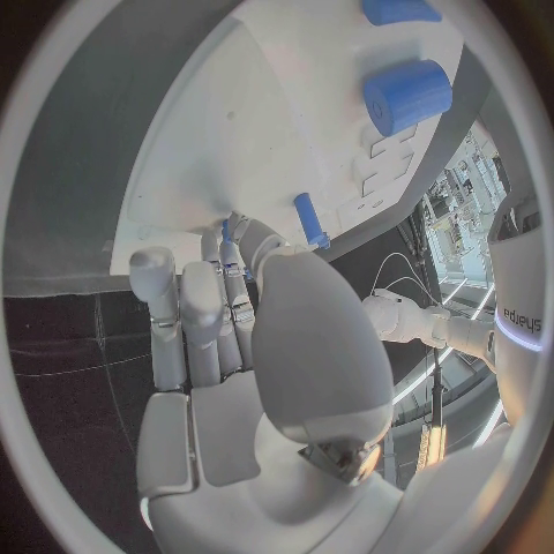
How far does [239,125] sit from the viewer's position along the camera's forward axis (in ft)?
0.23

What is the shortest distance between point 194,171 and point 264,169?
5.3 cm

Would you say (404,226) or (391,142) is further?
(404,226)

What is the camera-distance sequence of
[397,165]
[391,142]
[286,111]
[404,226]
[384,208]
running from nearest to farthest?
1. [286,111]
2. [391,142]
3. [397,165]
4. [384,208]
5. [404,226]

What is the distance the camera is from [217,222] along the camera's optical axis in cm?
14.4

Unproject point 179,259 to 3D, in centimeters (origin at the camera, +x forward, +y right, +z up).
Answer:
(18.2, -12.0, 1.8)

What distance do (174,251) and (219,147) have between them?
0.398 feet

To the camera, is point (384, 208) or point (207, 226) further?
point (384, 208)

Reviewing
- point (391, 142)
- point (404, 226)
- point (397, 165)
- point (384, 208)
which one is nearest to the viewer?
point (391, 142)

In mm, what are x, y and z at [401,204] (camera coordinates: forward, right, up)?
(316, 346, 154)

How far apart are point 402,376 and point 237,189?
131.5 centimetres

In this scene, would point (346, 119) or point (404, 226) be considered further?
point (404, 226)

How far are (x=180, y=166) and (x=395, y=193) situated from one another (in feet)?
1.12

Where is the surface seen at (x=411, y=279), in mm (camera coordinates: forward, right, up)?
(579, 680, -13)

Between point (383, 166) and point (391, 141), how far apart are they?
0.089 ft

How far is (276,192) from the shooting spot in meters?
0.14

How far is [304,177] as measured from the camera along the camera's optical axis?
0.14m

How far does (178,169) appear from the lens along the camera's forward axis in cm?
7.8

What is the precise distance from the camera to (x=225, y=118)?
0.212 ft

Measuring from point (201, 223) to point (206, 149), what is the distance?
69 mm

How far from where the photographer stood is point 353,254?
2.282ft

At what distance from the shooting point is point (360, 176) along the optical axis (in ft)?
0.44

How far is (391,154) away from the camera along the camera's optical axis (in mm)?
111
